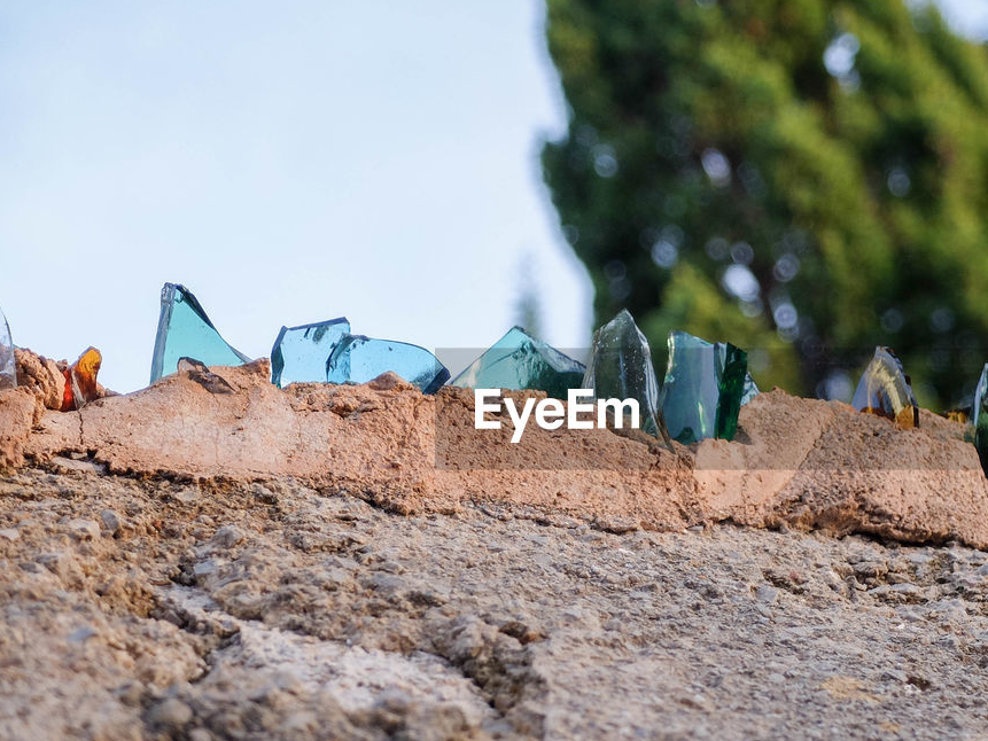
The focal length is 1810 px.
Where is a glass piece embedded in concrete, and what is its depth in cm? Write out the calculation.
Pixel: (187, 335)
Edges: (161, 288), (214, 365)
Apparent size = sqrt((214 - 161)^2 + (365 - 288)^2) = 93 px
Real size ≈ 4.7 cm
Distance = focal length * real size / apparent size = 1810 * 4.7 / 93 = 91.5 cm
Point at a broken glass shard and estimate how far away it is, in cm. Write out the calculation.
Pixel: (624, 369)
Edges: (606, 325), (656, 438)
Apparent size = sqrt((656 - 606)^2 + (438 - 325)^2) = 124 px
Real size ≈ 6.3 cm
Distance = focal length * real size / apparent size = 1810 * 6.3 / 124 = 92.0 cm
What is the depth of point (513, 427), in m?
0.877
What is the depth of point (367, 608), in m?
0.732
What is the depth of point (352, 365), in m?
0.917
